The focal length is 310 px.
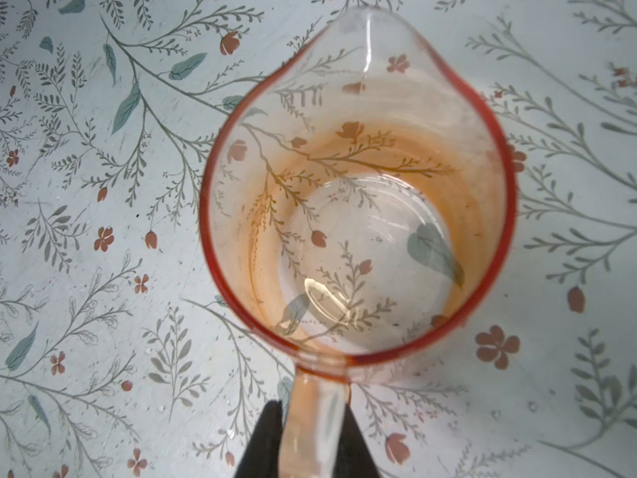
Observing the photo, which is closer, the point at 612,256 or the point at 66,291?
the point at 612,256

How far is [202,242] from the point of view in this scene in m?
0.18

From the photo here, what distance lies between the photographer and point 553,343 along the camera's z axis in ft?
0.43

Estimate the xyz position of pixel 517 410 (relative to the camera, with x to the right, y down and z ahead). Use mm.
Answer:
(82, 66, 129)

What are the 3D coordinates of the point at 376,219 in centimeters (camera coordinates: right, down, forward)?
(2.9, -0.9, 16.0)

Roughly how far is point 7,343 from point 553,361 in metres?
0.32

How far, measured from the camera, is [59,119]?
23.9 centimetres

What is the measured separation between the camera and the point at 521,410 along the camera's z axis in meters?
0.13

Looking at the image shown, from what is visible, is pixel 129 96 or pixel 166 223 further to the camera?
pixel 129 96

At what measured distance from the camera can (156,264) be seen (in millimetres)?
188

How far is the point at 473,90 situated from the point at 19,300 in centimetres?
31.6

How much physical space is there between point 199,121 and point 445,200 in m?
0.16

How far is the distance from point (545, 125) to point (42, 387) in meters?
0.32

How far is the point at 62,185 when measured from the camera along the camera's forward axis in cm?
22.4

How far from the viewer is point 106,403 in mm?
178

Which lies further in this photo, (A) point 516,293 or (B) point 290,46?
(B) point 290,46

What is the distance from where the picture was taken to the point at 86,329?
0.19 meters

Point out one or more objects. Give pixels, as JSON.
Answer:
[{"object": "empty orange glass pitcher", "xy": [355, 189]}]
